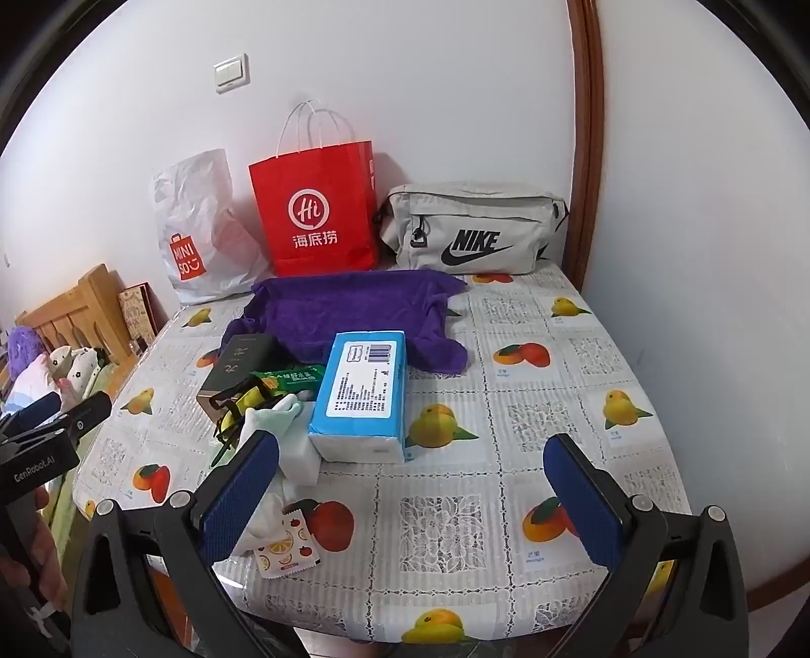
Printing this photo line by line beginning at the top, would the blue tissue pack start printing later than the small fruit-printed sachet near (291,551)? no
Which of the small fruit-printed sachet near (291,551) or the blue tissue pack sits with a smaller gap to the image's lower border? the small fruit-printed sachet
